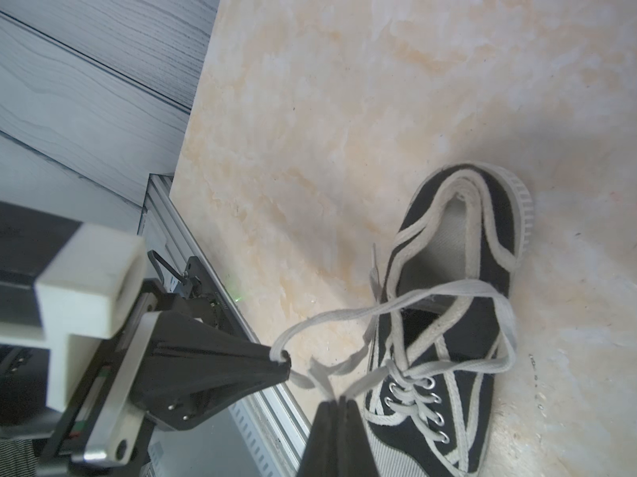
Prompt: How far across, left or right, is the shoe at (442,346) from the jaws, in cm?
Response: About 5.6 centimeters to the right.

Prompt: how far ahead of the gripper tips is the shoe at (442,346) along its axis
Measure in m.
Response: Approximately 0.046 meters.

